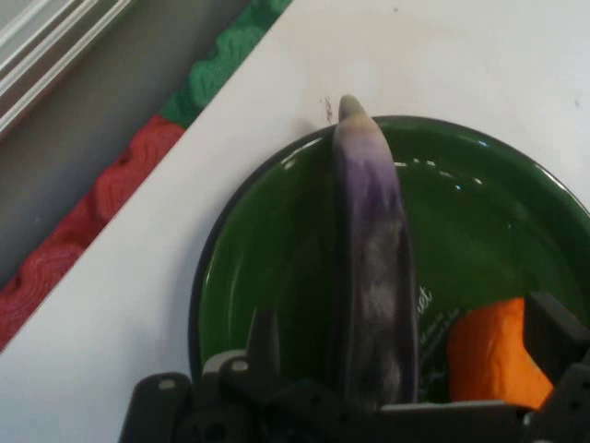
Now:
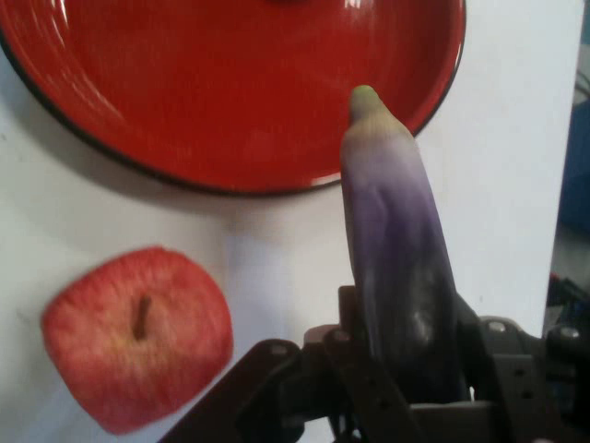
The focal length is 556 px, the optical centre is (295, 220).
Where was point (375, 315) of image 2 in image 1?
moved
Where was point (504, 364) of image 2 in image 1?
on the gripper
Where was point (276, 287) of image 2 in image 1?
out of view
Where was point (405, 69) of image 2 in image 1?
out of view
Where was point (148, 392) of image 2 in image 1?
out of view
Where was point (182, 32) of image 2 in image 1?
out of view
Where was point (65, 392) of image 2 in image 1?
out of view
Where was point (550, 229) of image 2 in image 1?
out of view
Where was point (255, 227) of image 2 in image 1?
out of view
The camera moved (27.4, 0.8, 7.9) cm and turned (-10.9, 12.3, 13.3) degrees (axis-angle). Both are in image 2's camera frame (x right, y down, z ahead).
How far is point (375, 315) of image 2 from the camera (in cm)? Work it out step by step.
Match in image 1: it moved, so can't triangulate
Estimated depth ≈ 14.6 cm
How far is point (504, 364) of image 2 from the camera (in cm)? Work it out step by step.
Match in image 1: it moves with the camera, so can't triangulate
Estimated depth ≈ 11.4 cm
